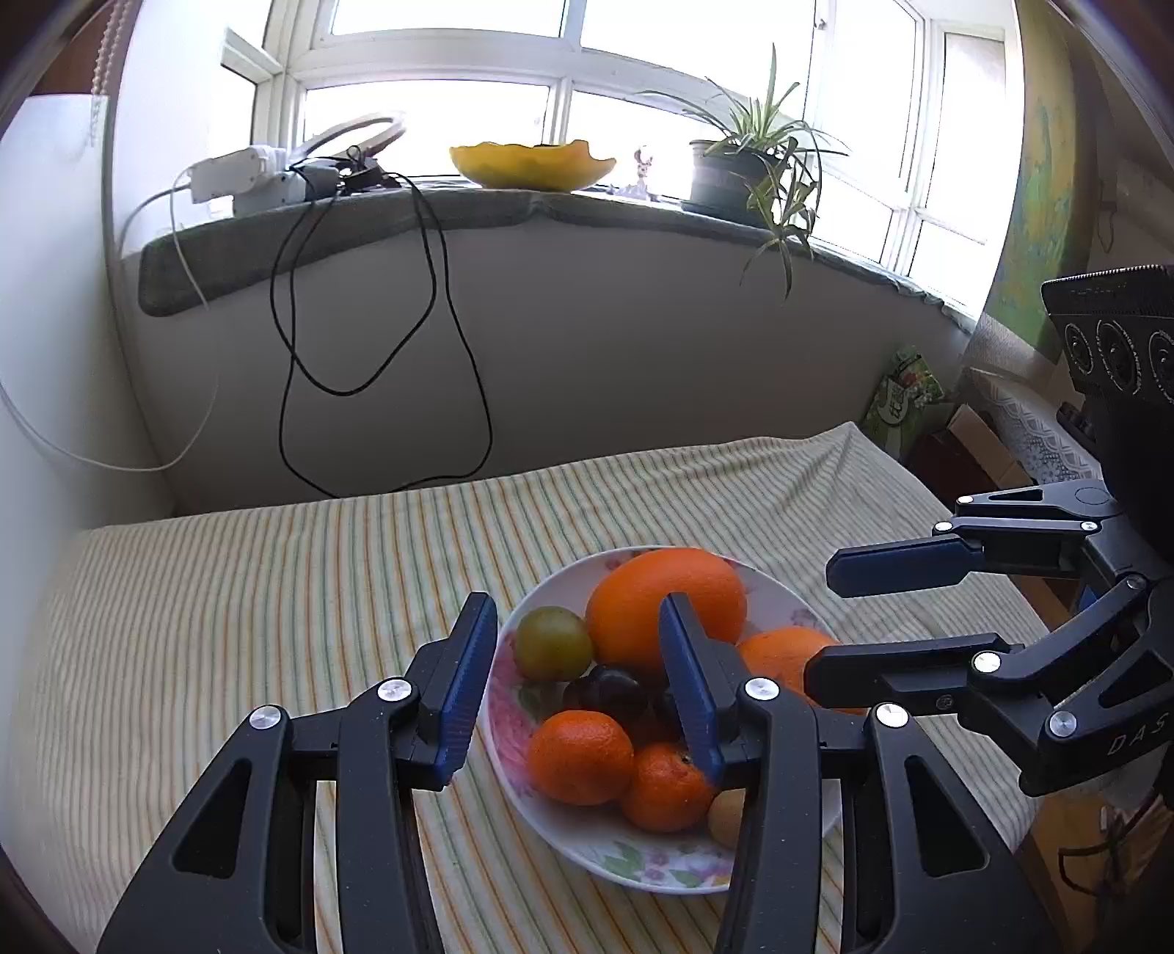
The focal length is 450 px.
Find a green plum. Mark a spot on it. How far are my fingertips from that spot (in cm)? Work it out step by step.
Where the fingertips would meet: at (577, 603), depth ≈ 13.1 cm
Green plum: at (552, 643), depth ≈ 17.8 cm
Ahead = object depth - fingertip depth = 17.8 - 13.1 = 4.7 cm
Right of the fingertips ≈ -1.0 cm
Down from the fingertips ≈ 3.0 cm
Distance = √(ahead² + right² + down²) = √(4.7² + (-1.0)² + 3.0²) = 5.7 cm
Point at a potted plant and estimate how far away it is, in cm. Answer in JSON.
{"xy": [756, 177], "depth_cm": 40.7}
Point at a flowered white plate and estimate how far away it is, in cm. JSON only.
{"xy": [514, 727], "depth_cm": 16.1}
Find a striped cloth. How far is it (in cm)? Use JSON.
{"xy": [257, 588], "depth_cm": 21.6}
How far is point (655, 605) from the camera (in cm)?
17.7
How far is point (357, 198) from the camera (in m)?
0.319
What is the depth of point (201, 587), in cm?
20.4
